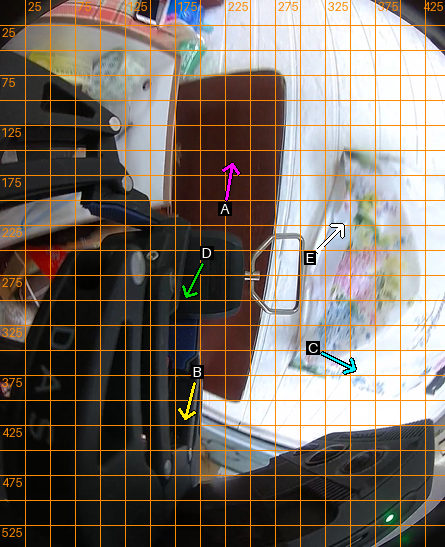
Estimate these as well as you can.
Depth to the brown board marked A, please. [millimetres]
about 341 millimeters
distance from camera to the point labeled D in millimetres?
about 111 millimeters
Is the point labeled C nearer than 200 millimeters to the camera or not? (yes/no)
no
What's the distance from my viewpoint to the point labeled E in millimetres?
about 297 millimeters
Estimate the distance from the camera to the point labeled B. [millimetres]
about 88 millimeters
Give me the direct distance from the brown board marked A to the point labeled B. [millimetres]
about 373 millimeters
